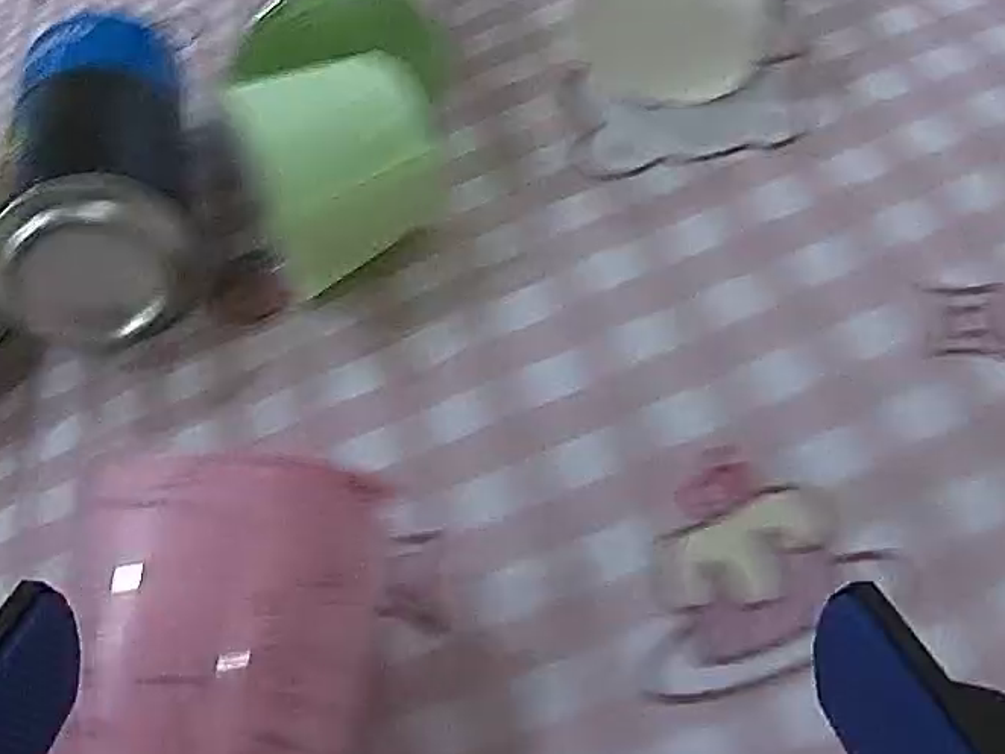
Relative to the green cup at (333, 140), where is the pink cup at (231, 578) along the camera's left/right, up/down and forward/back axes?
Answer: left: 0 inches, down: 3 inches, back: 3 inches
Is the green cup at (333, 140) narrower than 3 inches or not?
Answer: yes
